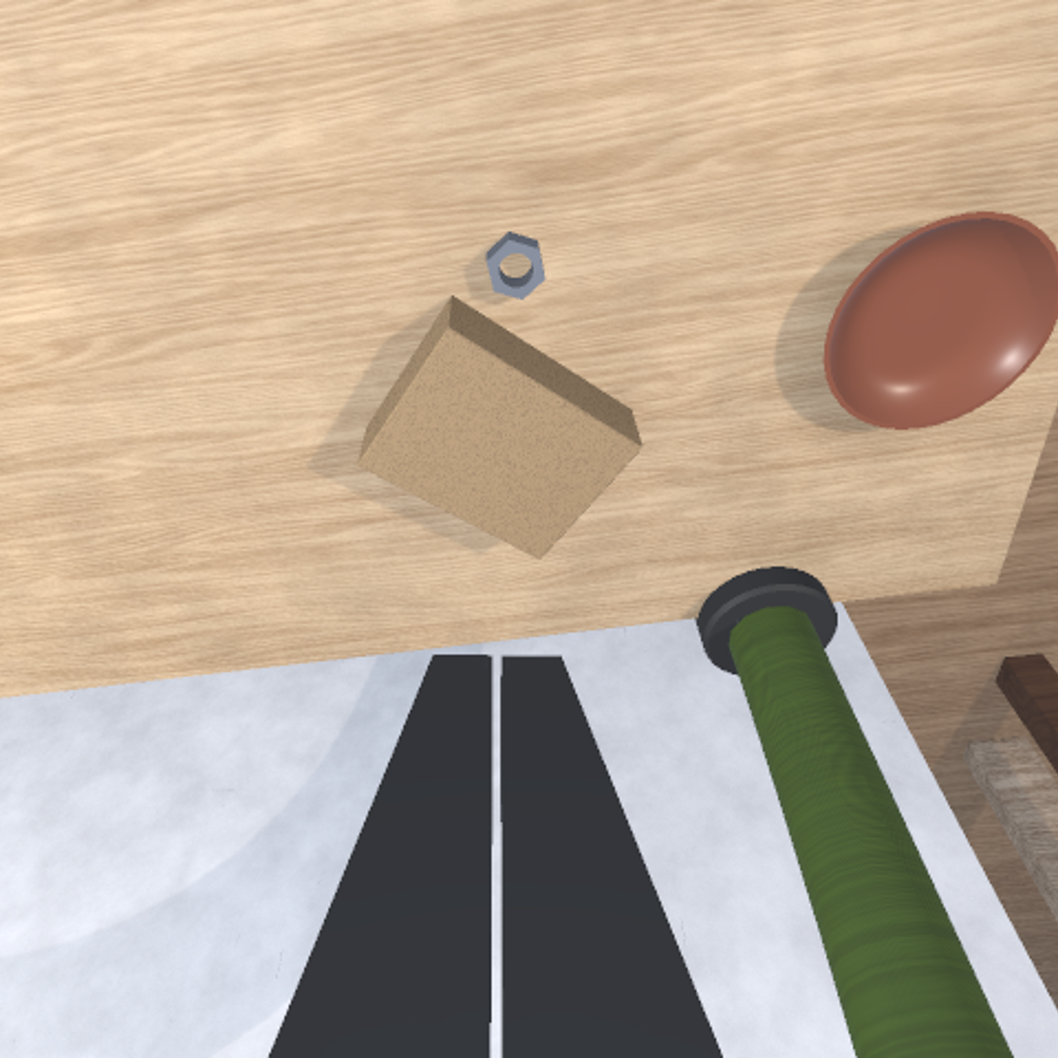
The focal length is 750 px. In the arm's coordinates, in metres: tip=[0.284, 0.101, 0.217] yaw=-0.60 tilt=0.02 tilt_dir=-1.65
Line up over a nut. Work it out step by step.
Nut: at (525, 281)
Where the gripper would land: (491, 154)
Error right in the picture ≈ 0.016 m
Error up in the picture ≈ -0.054 m
Picture right, in the arm's axes = (cos(yaw), sin(yaw)) = (cos(-0.60), sin(-0.60)) = (0.825, -0.565)
Picture up, in the arm's axes = (-sin(yaw), cos(yaw)) = (0.565, 0.825)
Move = error right · picture right + error up · picture up = 0.016 · (0.825, -0.565) + (-0.054) · (0.565, 0.825) = (-0.017, -0.054) m
Target = tip + move = (0.284, 0.101) + (-0.017, -0.054) = (0.267, 0.047) m
Distance to move = √((-0.017)² + (-0.054)²) = 0.057 m
Lined up to begin with (within 0.02 m)? 0.057 ≥ 0.02, so no
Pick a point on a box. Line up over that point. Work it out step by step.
Box: at (499, 433)
Where the gripper would land: (491, 154)
Error right in the picture ≈ 0.004 m
Error up in the picture ≈ -0.121 m
Picture right, in the arm's axes = (cos(yaw), sin(yaw)) = (cos(-0.60), sin(-0.60)) = (0.825, -0.565)
Picture up, in the arm's axes = (-sin(yaw), cos(yaw)) = (0.565, 0.825)
Move = error right · picture right + error up · picture up = 0.004 · (0.825, -0.565) + (-0.121) · (0.565, 0.825) = (-0.065, -0.102) m
Target = tip + move = (0.284, 0.101) + (-0.065, -0.102) = (0.219, -0.001) m
Distance to move = √((-0.065)² + (-0.102)²) = 0.121 m
Lined up to begin with (within 0.02 m)? 0.121 ≥ 0.02, so no
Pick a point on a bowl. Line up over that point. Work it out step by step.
Bowl: at (944, 320)
Where the gripper would land: (491, 154)
Error right in the picture ≈ 0.234 m
Error up in the picture ≈ -0.076 m
Picture right, in the arm's axes = (cos(yaw), sin(yaw)) = (cos(-0.60), sin(-0.60)) = (0.825, -0.565)
Picture up, in the arm's axes = (-sin(yaw), cos(yaw)) = (0.565, 0.825)
Move = error right · picture right + error up · picture up = 0.234 · (0.825, -0.565) + (-0.076) · (0.565, 0.825) = (0.150, -0.195) m
Target = tip + move = (0.284, 0.101) + (0.150, -0.195) = (0.434, -0.094) m
Distance to move = √(0.150² + (-0.195)²) = 0.246 m
Lined up to begin with (within 0.02 m)? 0.246 ≥ 0.02, so no
